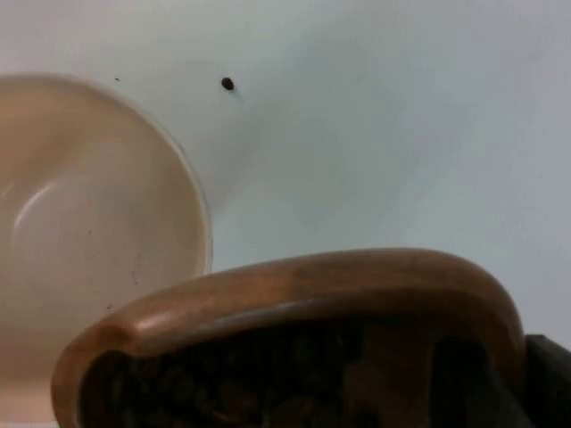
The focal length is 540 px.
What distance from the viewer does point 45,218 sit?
1.241 ft

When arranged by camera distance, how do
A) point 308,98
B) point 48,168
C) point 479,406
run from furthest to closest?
point 308,98 → point 48,168 → point 479,406

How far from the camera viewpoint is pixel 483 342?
10.3cm

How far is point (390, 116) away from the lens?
16.70 inches

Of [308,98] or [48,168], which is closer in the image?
[48,168]

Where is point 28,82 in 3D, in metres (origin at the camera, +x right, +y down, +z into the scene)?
(-0.177, -0.102, 0.380)

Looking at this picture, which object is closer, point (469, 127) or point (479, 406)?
point (479, 406)

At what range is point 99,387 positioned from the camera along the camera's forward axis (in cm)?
11.7

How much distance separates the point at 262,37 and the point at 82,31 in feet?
0.425

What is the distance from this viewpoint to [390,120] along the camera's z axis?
42.4 centimetres

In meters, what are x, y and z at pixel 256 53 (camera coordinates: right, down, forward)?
(-0.021, -0.132, 0.411)

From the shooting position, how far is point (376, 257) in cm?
10.4

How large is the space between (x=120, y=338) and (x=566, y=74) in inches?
17.97

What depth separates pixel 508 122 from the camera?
0.439 metres

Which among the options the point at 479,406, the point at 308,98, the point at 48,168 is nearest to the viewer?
the point at 479,406

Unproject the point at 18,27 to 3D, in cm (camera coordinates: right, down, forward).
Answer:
(-18.8, -14.3, 38.7)

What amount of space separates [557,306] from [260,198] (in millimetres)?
251

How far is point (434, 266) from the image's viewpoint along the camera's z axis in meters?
0.101

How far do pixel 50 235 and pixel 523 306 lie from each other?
35.7 cm

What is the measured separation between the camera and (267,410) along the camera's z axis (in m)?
0.123

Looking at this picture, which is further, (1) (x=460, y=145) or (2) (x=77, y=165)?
(1) (x=460, y=145)

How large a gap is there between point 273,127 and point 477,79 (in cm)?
17.0

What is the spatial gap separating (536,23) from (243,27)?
0.789ft
